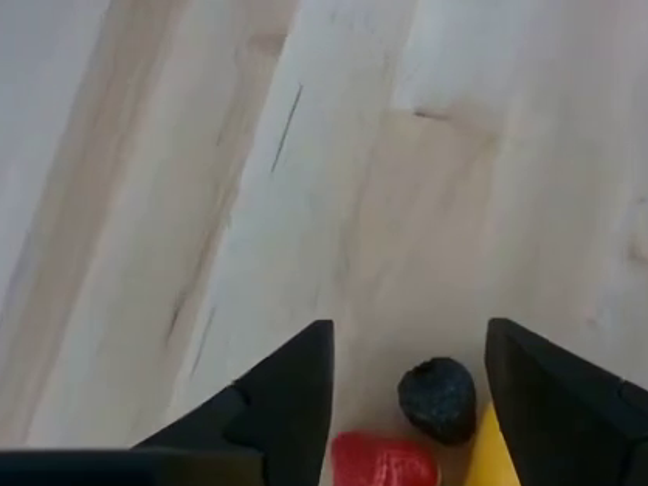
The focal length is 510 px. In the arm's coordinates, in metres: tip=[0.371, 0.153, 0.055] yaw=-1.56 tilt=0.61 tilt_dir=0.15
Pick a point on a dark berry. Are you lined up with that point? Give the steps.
Dark berry: pixel (439, 399)
Going straight down, the gripper lands at: (420, 360)
Offset right in the image ~ 0.006 m
Offset up in the image ~ -0.011 m
Image right, in the arm's axes = (cos(yaw), sin(yaw)) = (cos(-1.56), sin(-1.56)) = (0.011, -1.000)
Image up, in the arm's axes = (-sin(yaw), cos(yaw)) = (1.000, 0.011)
Move = offset right * image right + offset up * image up = 0.006 * (0.011, -1.000) + (-0.011) * (1.000, 0.011) = (-0.011, -0.006) m
Goal = tip + move = (0.371, 0.153) + (-0.011, -0.006) = (0.360, 0.147) m
Distance to move = sqrt((-0.011)**2 + (-0.006)**2) = 0.013 m
Lined up (within 0.02 m)? 0.013 < 0.02, so yes
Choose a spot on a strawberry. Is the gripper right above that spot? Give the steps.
Strawberry: pixel (382, 480)
Going straight down, the gripper lands at: (420, 360)
Offset right in the image ~ -0.010 m
Offset up in the image ~ -0.033 m
Image right, in the arm's axes = (cos(yaw), sin(yaw)) = (cos(-1.56), sin(-1.56)) = (0.011, -1.000)
Image up, in the arm's axes = (-sin(yaw), cos(yaw)) = (1.000, 0.011)
Move = offset right * image right + offset up * image up = -0.010 * (0.011, -1.000) + (-0.033) * (1.000, 0.011) = (-0.033, 0.010) m
Goal = tip + move = (0.371, 0.153) + (-0.033, 0.010) = (0.338, 0.163) m
Distance to move = sqrt((-0.033)**2 + 0.010**2) = 0.034 m
Lined up (within 0.02 m)? 0.034 >= 0.02, so no
